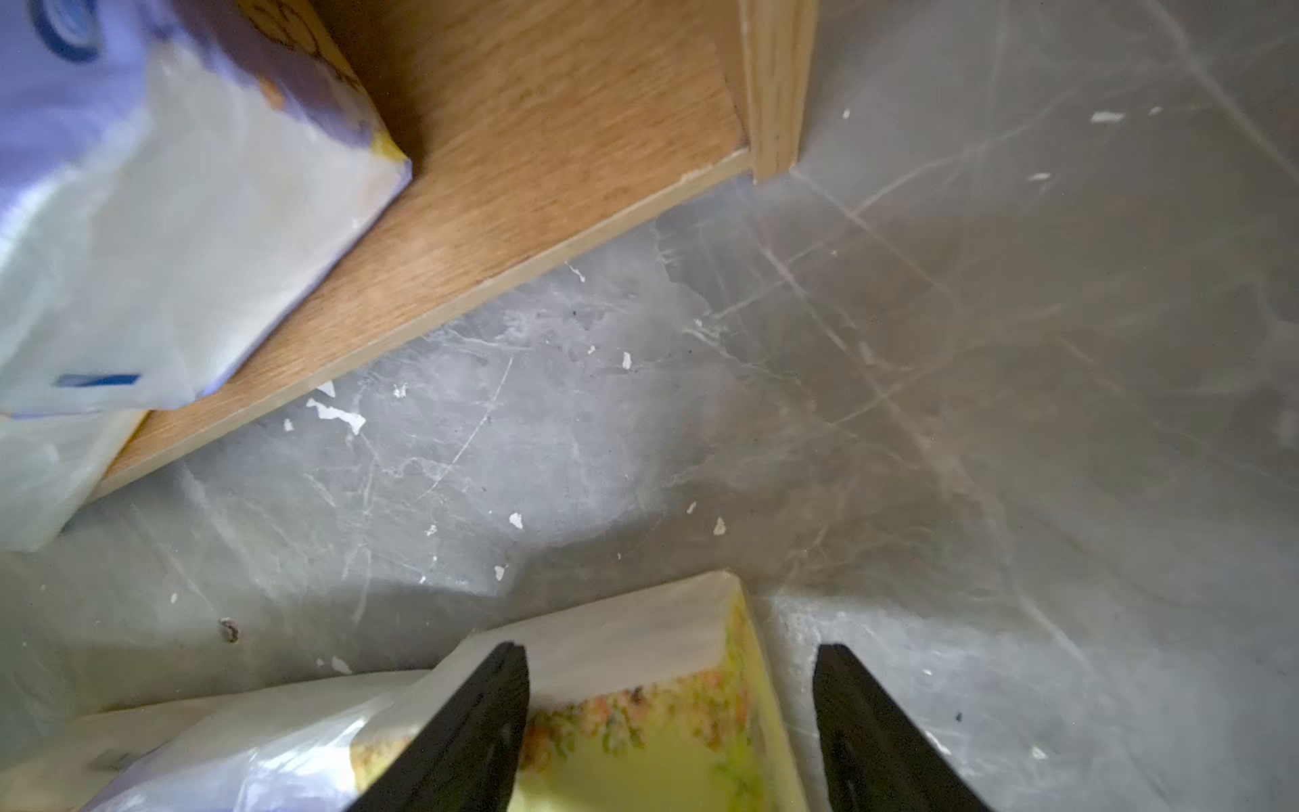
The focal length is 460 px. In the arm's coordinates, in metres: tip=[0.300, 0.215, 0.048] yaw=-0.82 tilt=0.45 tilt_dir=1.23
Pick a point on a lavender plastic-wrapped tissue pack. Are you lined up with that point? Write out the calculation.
Lavender plastic-wrapped tissue pack: pixel (200, 156)
Going straight down, the gripper lands at: (666, 668)
Offset right in the image ≈ -0.081 m
Offset up in the image ≈ 0.093 m
Image right, in the arm's axes = (cos(yaw), sin(yaw)) = (cos(-0.82), sin(-0.82)) = (0.682, -0.731)
Image up, in the arm's axes = (-sin(yaw), cos(yaw)) = (0.731, 0.682)
Move = offset right × image right + offset up × image up = -0.081 × (0.682, -0.731) + 0.093 × (0.731, 0.682) = (0.013, 0.123) m
Goal = tip + move = (0.300, 0.215) + (0.013, 0.123) = (0.313, 0.338) m
Distance to move = √(0.013² + 0.123²) = 0.124 m
Lined up (within 0.02 m)? 0.124 ≥ 0.02, so no
